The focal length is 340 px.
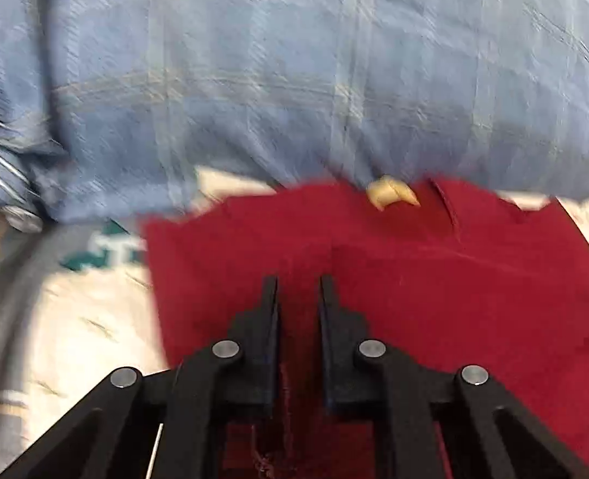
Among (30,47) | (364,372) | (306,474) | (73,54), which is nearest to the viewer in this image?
(364,372)

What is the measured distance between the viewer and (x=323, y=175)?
11.34 inches

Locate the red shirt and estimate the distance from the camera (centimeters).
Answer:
[450, 299], 19.7 centimeters

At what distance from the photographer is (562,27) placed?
250mm

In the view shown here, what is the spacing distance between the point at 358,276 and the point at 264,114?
0.464ft

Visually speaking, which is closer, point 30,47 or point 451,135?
point 30,47

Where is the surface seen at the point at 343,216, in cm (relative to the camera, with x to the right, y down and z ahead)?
(3.9, -1.8, 26.4)

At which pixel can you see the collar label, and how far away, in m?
(390,192), 0.296 m

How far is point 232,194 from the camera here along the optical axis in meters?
0.24

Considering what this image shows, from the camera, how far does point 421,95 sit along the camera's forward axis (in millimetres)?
264

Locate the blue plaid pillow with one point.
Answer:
(287, 32)

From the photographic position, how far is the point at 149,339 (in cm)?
18.3

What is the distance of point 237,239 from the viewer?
0.20 metres

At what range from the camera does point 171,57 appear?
0.683ft

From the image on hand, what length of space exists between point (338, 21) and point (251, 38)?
0.07 metres

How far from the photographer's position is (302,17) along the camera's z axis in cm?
21.6

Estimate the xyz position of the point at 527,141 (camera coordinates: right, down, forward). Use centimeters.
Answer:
(27.6, -10.6, 31.3)

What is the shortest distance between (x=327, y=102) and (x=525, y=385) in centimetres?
25.6

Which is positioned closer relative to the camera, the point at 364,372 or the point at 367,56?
the point at 364,372

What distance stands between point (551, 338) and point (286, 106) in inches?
10.69
